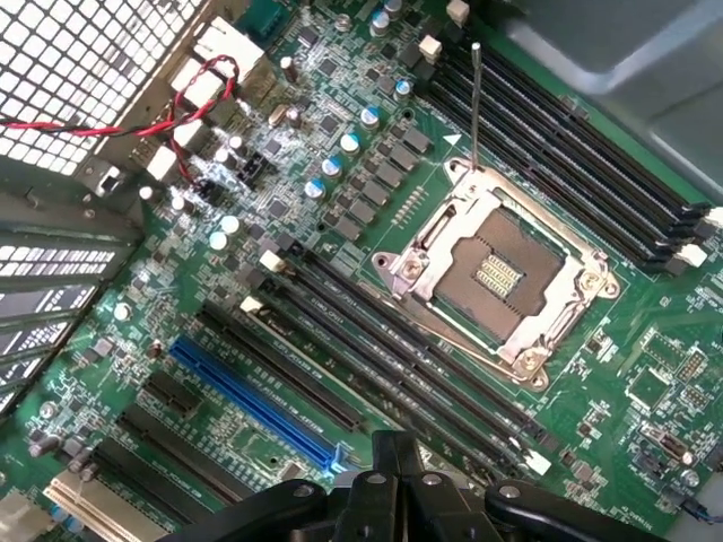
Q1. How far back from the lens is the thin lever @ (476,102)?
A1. 16.0cm

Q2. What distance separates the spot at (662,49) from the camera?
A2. 16.2cm

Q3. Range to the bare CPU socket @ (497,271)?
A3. 21.0cm

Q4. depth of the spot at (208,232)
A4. 21.0cm

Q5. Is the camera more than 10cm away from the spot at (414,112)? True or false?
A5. true

